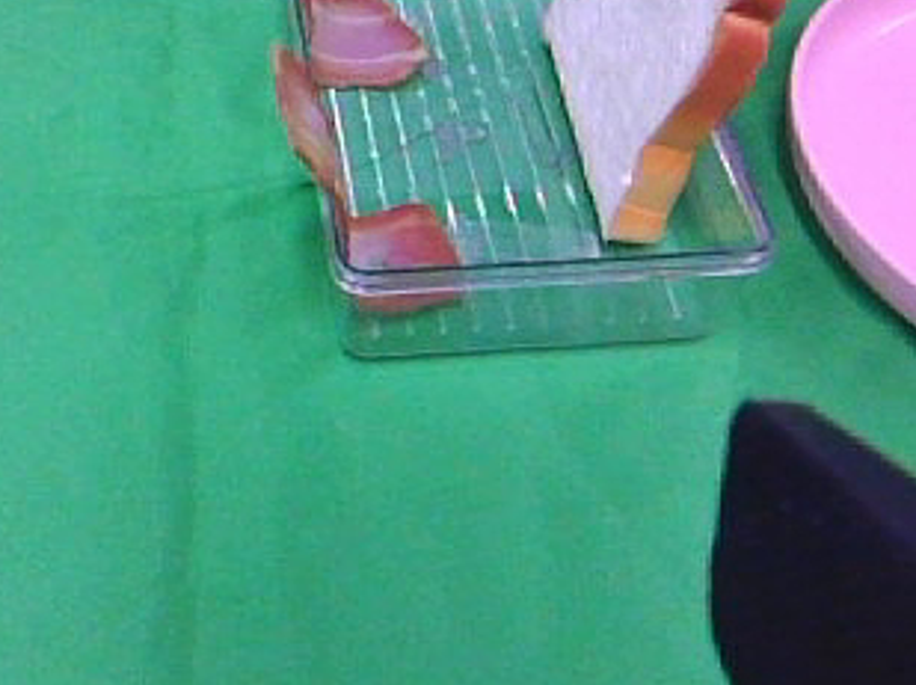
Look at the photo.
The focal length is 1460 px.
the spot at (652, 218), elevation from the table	2 cm.
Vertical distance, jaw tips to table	28 cm.
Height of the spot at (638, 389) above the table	0 cm.
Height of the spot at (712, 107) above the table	7 cm.
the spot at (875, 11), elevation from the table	2 cm.
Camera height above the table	39 cm.
